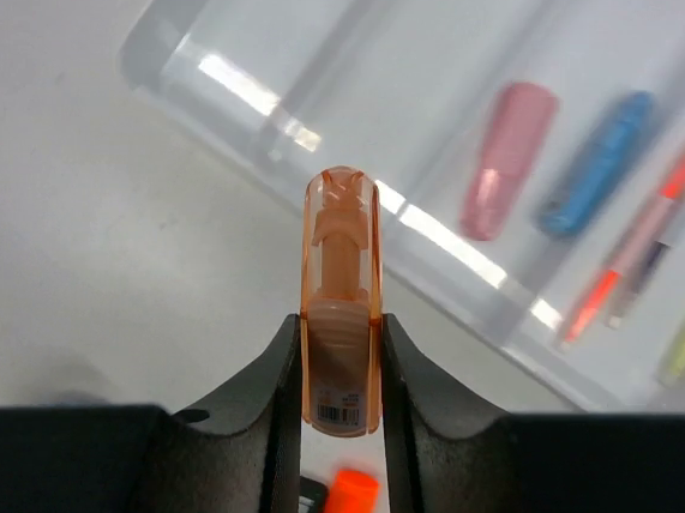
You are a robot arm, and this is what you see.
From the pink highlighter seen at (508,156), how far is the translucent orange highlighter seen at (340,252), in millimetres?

147 millimetres.

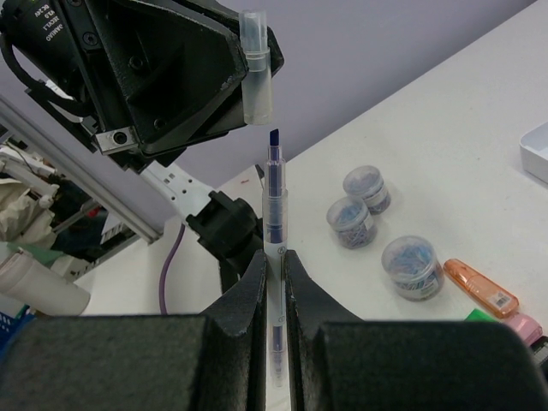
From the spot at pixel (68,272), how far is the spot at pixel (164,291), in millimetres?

2204 millimetres.

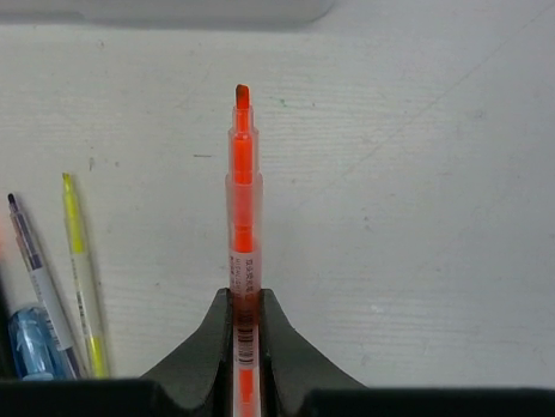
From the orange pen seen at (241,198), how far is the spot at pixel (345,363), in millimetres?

173 millimetres.

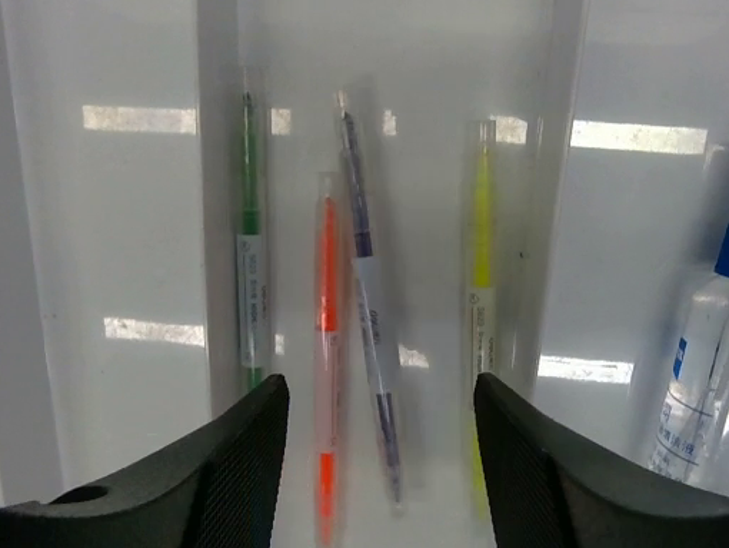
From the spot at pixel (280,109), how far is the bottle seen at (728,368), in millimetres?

166 millimetres.

